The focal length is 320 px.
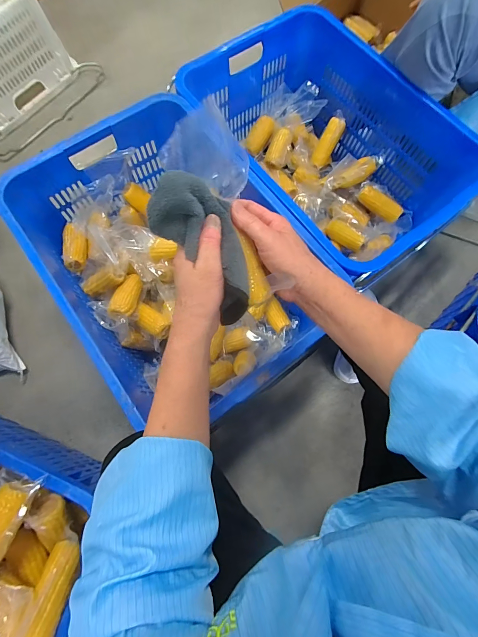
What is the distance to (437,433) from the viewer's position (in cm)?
28.5

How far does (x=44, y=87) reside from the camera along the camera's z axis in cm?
97.3

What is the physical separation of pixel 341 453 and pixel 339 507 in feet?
1.203

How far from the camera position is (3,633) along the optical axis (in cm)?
37.8

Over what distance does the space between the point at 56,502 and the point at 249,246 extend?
45.8 centimetres

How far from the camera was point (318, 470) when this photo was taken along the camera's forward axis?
0.745 metres

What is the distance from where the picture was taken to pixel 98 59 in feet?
3.376

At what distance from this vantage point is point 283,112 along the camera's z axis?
2.926ft

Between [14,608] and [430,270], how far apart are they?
3.475 feet

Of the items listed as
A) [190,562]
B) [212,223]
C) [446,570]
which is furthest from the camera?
[212,223]

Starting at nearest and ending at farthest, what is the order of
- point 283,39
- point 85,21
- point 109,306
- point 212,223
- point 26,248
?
point 212,223, point 26,248, point 109,306, point 283,39, point 85,21

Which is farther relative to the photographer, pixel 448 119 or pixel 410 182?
pixel 410 182

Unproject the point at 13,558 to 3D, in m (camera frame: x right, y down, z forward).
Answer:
(-0.317, 0.335, 0.447)

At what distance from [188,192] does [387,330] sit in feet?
0.776

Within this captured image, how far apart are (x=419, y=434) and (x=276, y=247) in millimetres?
219

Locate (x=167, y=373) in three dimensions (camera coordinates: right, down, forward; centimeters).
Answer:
(-7.0, 5.3, 31.1)

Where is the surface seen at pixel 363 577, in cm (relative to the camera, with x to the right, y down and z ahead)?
(8.1, 16.9, 21.4)

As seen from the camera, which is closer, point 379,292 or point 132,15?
point 379,292

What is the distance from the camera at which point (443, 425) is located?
11.14 inches

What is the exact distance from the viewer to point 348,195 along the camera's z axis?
2.764 feet

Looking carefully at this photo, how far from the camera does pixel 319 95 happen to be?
835 millimetres

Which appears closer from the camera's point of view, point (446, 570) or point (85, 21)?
point (446, 570)

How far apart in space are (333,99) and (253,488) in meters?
0.986
